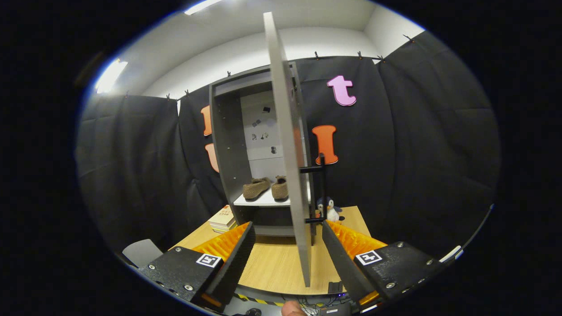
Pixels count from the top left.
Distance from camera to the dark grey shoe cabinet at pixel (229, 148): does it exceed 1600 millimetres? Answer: No.
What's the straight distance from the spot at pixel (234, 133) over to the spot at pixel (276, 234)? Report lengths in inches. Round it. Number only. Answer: 24
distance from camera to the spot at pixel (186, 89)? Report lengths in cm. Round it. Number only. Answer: 115
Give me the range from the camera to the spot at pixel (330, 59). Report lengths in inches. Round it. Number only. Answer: 30
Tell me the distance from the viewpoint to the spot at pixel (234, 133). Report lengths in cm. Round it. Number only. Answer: 72
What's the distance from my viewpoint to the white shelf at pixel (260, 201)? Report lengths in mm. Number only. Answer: 596
